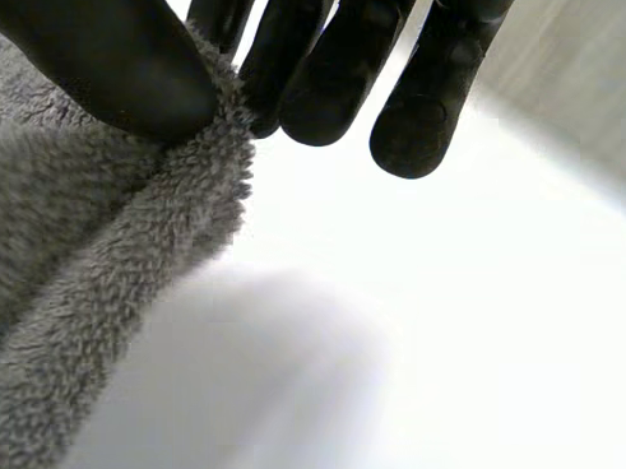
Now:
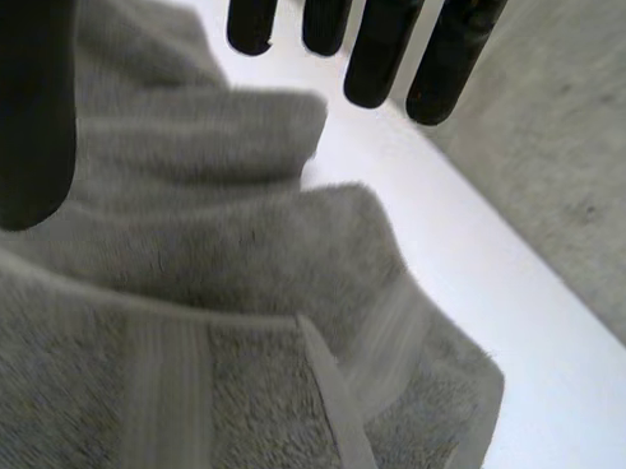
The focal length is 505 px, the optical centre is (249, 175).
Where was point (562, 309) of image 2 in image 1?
out of view
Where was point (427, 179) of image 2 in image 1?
[501, 170]
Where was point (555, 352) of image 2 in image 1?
out of view
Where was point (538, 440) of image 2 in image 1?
out of view
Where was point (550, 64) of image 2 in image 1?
[616, 27]
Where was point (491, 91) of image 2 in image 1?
[554, 67]
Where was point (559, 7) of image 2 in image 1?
out of view
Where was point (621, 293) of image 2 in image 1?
out of view
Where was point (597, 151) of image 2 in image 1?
out of view
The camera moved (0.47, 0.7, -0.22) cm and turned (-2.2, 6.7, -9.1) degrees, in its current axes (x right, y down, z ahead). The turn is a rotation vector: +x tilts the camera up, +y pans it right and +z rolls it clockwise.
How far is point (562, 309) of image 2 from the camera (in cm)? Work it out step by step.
In image 1: out of view, so can't triangulate
Depth by eye ~ 52.5 cm
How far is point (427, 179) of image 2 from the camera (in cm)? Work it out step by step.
In image 1: (501, 170)
Lens distortion: small
Without the rotation = (501, 170) rotated by (2.2, -6.7, 9.1) degrees = (430, 185)
Disparity in y = 185 - 179 = 6 px, too small to triangulate
Depth by eye ~ 58.1 cm
